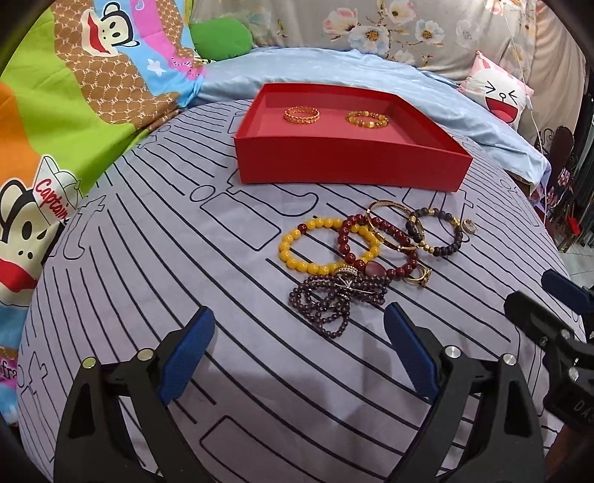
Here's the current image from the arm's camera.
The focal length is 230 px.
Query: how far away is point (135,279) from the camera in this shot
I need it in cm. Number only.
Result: 14.2
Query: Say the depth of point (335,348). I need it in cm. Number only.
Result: 12.1
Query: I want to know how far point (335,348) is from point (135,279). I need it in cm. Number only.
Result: 15.1
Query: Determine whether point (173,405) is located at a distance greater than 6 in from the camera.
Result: No
